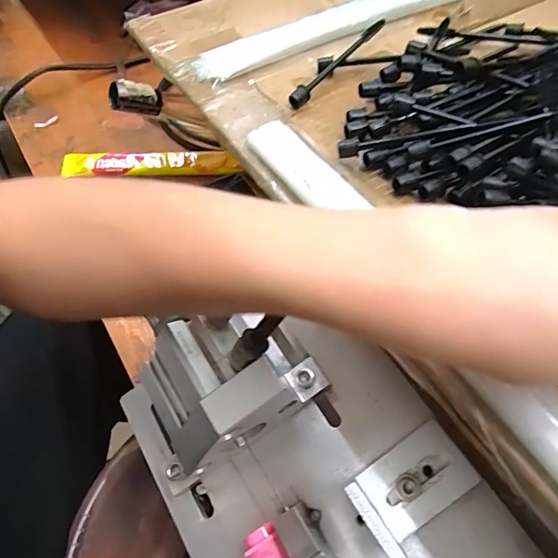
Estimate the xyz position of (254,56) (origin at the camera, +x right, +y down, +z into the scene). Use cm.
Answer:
(-1.7, -15.4, 30.9)

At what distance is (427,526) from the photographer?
0.764 ft

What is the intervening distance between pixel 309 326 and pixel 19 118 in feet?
1.299

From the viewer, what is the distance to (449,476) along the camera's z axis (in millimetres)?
235

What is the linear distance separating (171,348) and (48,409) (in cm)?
29.7

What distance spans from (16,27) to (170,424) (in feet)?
1.931

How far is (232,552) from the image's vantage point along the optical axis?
0.247 meters

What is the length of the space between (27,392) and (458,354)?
0.446 metres

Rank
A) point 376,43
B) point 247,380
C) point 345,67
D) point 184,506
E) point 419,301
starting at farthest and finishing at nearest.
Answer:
1. point 376,43
2. point 345,67
3. point 184,506
4. point 247,380
5. point 419,301

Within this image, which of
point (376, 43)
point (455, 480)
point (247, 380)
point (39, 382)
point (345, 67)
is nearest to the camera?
point (247, 380)

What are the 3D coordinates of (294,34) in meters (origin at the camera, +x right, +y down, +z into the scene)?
(0.011, -0.173, 0.317)

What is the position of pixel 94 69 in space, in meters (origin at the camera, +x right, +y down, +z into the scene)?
(-0.211, -0.239, 0.511)

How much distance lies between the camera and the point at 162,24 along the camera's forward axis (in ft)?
1.141

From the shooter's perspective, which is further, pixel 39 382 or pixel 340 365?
pixel 39 382

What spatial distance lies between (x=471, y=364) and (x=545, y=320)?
22mm

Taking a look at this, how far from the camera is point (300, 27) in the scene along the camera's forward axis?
319 millimetres

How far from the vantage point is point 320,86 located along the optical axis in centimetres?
29.7

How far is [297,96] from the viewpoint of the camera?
0.934 feet

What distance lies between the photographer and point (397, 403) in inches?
10.18

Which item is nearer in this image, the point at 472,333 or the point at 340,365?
the point at 472,333

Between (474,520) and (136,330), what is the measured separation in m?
0.254

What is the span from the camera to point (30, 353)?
43.6cm

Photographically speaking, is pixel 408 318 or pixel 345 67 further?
pixel 345 67
